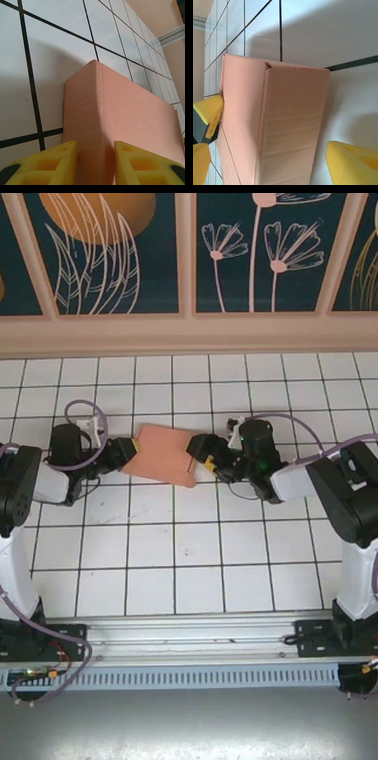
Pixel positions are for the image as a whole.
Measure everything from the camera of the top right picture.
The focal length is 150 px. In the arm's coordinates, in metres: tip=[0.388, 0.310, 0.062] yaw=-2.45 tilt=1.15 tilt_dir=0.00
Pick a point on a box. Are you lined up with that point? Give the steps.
Box: at (287, 123)
Going straight down, the gripper lands at: (267, 150)
Error right in the picture ≈ 0.010 m
Error up in the picture ≈ 0.017 m
Picture right, in the arm's axes = (cos(yaw), sin(yaw)) = (cos(-2.45), sin(-2.45)) = (-0.770, -0.638)
Picture up, in the arm's axes = (-sin(yaw), cos(yaw)) = (0.638, -0.770)
Move = error right × picture right + error up × picture up = 0.010 × (-0.770, -0.638) + 0.017 × (0.638, -0.770) = (0.003, -0.019) m
Target = tip + move = (0.388, 0.310) + (0.003, -0.019) = (0.391, 0.291) m
Length of the move = √(0.003² + (-0.019)²) = 0.019 m
Lined up (within 0.02 m)? 0.019 < 0.02, so yes
